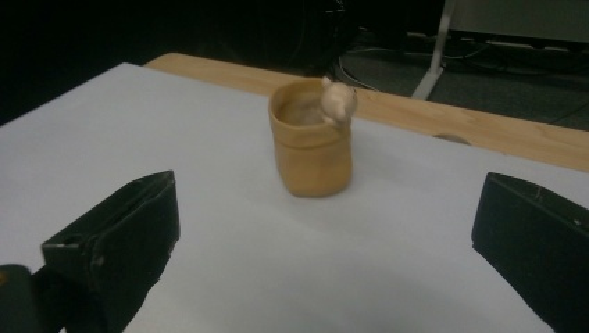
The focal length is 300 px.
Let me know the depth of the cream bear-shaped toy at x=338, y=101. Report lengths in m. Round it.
0.22 metres.
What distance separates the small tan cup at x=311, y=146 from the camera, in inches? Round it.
9 inches.
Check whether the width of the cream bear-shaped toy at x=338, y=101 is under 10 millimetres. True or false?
False.
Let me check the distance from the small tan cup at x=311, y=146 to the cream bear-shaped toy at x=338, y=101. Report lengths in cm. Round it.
4 centimetres.
